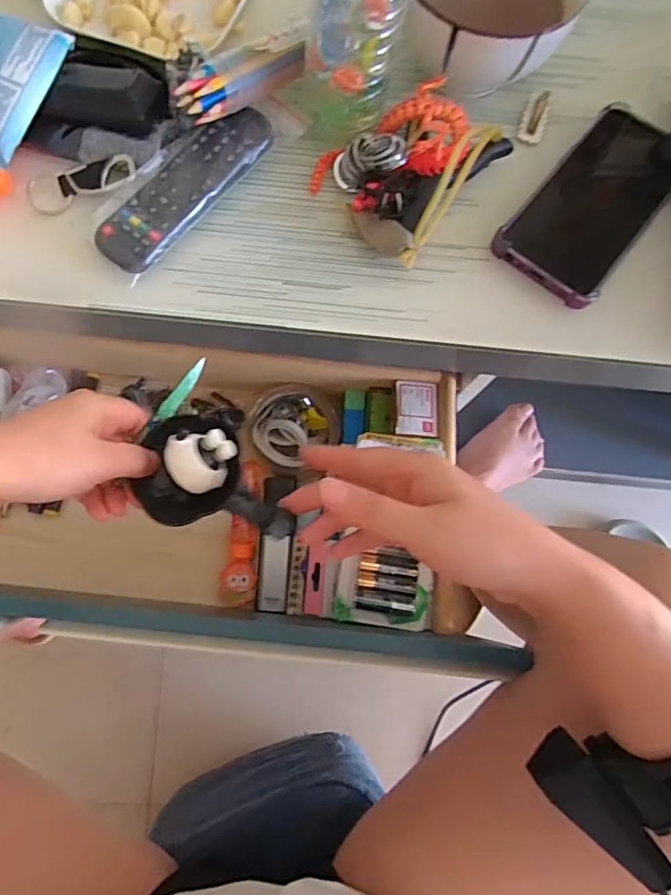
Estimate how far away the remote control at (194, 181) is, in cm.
36.5
